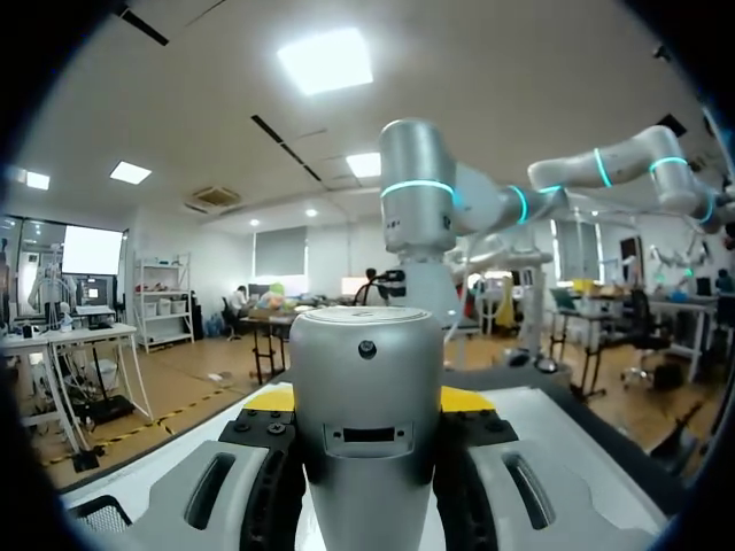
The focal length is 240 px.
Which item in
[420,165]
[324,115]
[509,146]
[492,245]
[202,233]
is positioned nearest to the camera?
[420,165]

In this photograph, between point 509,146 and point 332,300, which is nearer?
point 509,146

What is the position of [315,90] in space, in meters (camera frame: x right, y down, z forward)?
(-0.468, -1.569, 1.463)

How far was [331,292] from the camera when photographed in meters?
5.050

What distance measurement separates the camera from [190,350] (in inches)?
121.79

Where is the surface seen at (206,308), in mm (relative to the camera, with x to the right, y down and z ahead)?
(-3607, 524, 4350)

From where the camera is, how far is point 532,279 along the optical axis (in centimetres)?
187.1

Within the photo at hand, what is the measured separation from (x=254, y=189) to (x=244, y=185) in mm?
250

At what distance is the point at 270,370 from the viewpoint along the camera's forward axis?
228.9cm

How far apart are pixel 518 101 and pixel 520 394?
245.5cm

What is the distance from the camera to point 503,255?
125.5cm

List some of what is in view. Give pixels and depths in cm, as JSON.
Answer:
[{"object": "probe", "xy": [364, 425], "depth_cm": 6.5}]

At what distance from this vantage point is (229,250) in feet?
16.409

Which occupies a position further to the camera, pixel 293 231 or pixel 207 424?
pixel 293 231

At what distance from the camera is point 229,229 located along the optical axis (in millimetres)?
4746

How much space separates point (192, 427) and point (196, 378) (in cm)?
265.7

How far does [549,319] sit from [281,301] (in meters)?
3.920

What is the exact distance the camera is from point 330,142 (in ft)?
8.008
